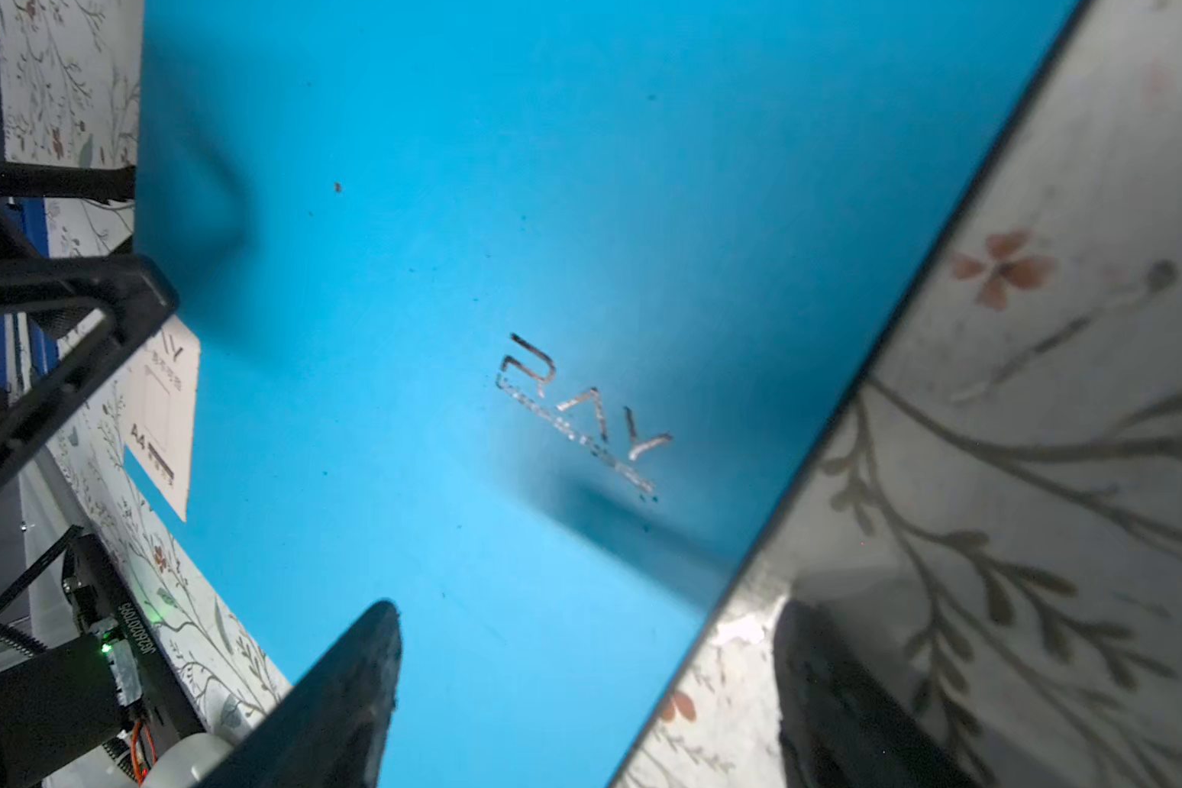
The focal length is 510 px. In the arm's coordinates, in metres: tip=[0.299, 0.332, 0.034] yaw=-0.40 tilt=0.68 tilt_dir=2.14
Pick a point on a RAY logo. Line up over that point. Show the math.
RAY logo: at (579, 408)
Going straight down, the gripper lands at: (634, 579)
Offset right in the picture: about -0.011 m
Offset up in the picture: about 0.034 m
Picture right, in the arm's axes = (cos(yaw), sin(yaw)) = (cos(-0.40), sin(-0.40)) = (0.921, -0.389)
Picture up, in the arm's axes = (-sin(yaw), cos(yaw)) = (0.389, 0.921)
Move = offset right * picture right + offset up * picture up = -0.011 * (0.921, -0.389) + 0.034 * (0.389, 0.921) = (0.003, 0.036) m
New position = tip + move = (0.299, 0.332) + (0.003, 0.036) = (0.302, 0.368) m
Length of the move = sqrt(0.003^2 + 0.036^2) = 0.036 m
Lined up to begin with (within 0.02 m)? 0.036 >= 0.02, so no
